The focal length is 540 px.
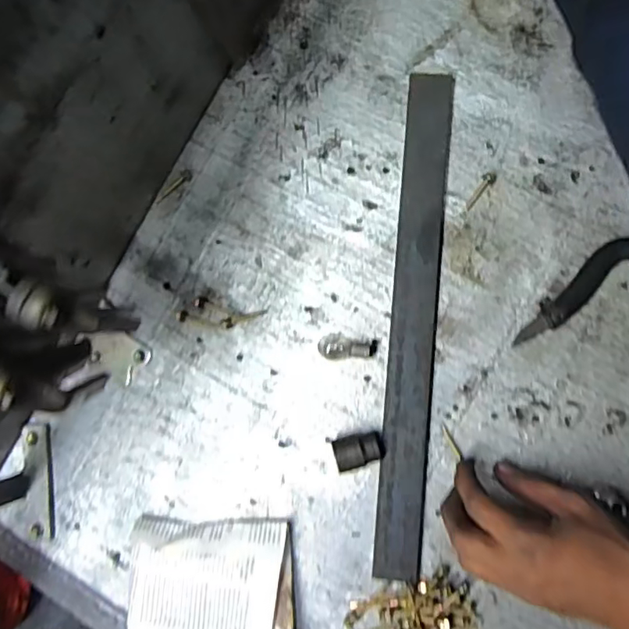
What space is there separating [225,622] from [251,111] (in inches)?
18.05

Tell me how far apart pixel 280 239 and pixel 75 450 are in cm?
27.9

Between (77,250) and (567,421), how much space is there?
0.43 metres

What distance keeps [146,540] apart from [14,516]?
0.14 meters

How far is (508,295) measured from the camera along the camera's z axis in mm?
467

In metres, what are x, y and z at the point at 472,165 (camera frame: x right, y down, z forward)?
(0.141, -0.133, 0.477)

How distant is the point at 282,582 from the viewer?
455mm

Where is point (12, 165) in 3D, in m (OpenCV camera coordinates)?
(-0.189, -0.093, 0.334)

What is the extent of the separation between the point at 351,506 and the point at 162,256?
288 mm

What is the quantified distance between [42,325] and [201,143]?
319 mm

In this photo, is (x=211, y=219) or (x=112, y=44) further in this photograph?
(x=211, y=219)

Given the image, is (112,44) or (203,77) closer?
(112,44)

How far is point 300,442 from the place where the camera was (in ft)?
1.57

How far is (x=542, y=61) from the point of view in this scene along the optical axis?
47.6cm

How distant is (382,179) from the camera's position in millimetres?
487

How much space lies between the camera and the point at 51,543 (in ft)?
1.65

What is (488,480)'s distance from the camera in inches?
17.68

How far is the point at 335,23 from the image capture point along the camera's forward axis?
0.50m

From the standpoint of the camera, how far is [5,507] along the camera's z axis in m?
0.51

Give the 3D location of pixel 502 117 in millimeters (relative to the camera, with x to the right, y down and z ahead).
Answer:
(168, -176, 478)
